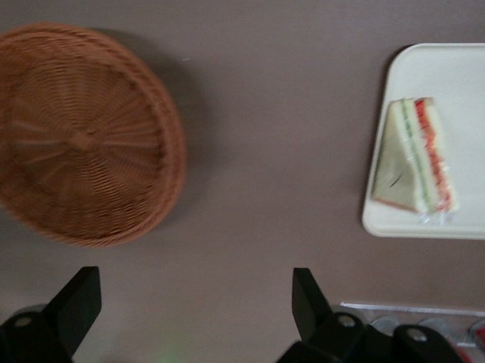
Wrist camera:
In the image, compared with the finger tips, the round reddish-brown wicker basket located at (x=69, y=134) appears higher.
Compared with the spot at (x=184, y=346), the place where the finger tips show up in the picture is higher.
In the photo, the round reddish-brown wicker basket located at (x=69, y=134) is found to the left of the gripper.
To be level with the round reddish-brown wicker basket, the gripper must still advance 11.6 inches.
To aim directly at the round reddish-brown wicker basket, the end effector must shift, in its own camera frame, up.
